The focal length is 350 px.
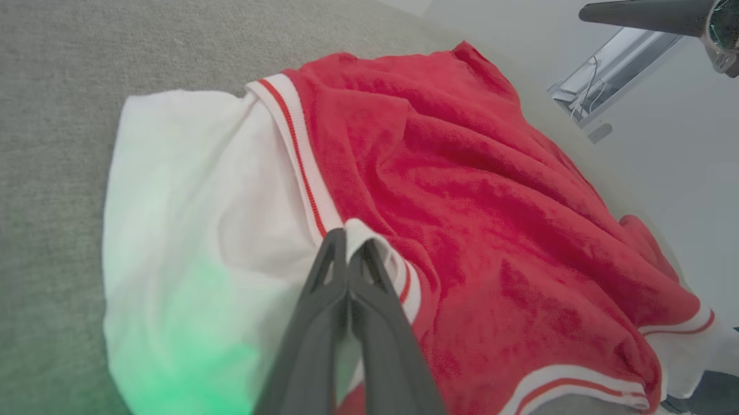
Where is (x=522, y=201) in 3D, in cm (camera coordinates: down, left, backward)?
(-0.3, -9.0, -21.0)

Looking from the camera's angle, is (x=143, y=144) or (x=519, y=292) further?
(x=519, y=292)

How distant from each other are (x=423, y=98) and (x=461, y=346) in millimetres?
132

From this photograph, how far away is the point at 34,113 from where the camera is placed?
0.100 m

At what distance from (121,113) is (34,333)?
74mm

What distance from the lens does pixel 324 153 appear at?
0.143m

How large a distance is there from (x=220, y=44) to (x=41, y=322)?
0.138 m

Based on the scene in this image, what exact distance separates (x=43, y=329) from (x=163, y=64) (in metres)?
0.107

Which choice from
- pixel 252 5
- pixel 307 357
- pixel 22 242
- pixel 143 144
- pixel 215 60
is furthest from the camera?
pixel 252 5

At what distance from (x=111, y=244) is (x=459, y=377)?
133 millimetres

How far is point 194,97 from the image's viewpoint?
0.128 m

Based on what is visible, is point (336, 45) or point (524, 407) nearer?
point (524, 407)

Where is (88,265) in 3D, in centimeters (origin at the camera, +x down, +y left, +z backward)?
(1.6, 7.7, -9.1)

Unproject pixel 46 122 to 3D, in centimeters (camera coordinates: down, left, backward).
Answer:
(-2.7, 10.3, -10.1)

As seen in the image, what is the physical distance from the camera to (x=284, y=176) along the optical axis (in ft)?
0.432

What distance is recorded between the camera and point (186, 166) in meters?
0.117

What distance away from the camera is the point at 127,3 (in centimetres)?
14.7

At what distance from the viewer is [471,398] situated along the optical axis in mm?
145

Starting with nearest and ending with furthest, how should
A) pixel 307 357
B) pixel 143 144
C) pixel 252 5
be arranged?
pixel 307 357
pixel 143 144
pixel 252 5

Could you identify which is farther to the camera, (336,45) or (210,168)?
(336,45)

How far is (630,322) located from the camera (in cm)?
22.6

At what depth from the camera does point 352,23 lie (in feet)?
0.833

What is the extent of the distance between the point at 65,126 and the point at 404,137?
0.145 m
